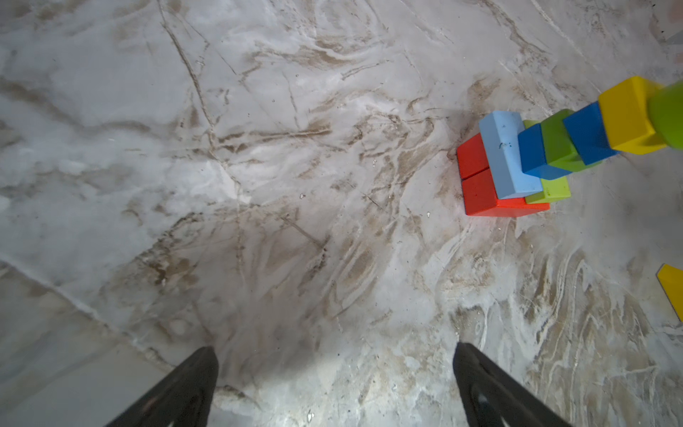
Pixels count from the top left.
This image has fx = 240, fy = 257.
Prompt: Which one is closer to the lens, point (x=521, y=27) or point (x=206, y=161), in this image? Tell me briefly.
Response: Point (x=206, y=161) is the nearer one.

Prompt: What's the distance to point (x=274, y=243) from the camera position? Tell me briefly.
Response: Roughly 15.5 cm.

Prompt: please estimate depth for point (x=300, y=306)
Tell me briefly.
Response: About 15.3 cm from the camera.

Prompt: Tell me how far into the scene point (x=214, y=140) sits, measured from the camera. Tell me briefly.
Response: Estimated at 15.6 cm.

